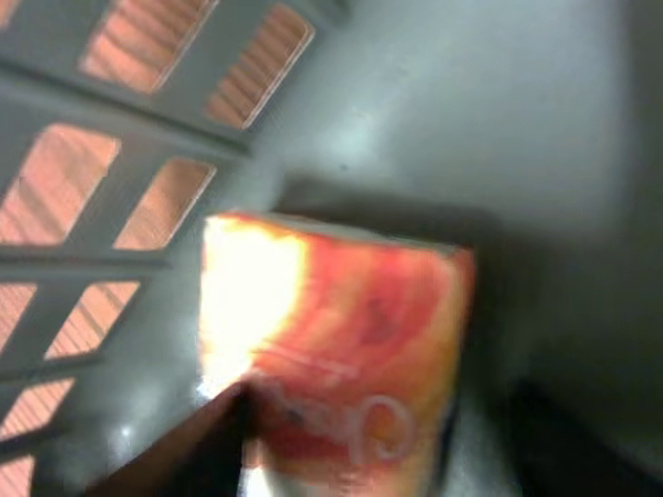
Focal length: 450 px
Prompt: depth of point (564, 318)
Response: 83 millimeters

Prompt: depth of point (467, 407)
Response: 92 millimeters

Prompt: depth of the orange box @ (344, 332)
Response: 80 millimeters

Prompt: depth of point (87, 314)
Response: 130 millimeters

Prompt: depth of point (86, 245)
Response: 98 millimeters

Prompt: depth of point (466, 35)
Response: 91 millimeters

